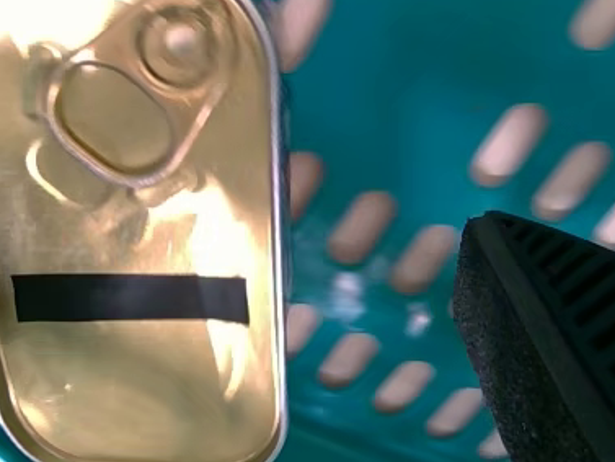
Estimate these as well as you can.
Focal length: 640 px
1. How far is the upright-looking gold tin at x=108, y=221 from me, looking through this camera? In m, please. Format: JSON
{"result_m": 0.093}
2. Which is at less depth: the point at x=305, y=420 or the point at x=183, y=361? Format: JSON
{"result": "point at x=183, y=361"}
3. Checking: how far is the point at x=504, y=5 from my camera right now? In m, please. Format: JSON
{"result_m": 0.133}
4. Along the viewing direction, how far away is the point at x=35, y=203? In m, please. Format: JSON
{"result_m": 0.092}
5. Estimate the camera's range to the point at x=345, y=355. In m, please. Format: JSON
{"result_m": 0.177}
6. Looking at this photo, what's the depth of the point at x=265, y=397? In m, please. Format: JSON
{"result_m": 0.104}
7. What depth would a depth sensor at the camera report for the point at x=36, y=209? In m, please. Format: JSON
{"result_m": 0.093}
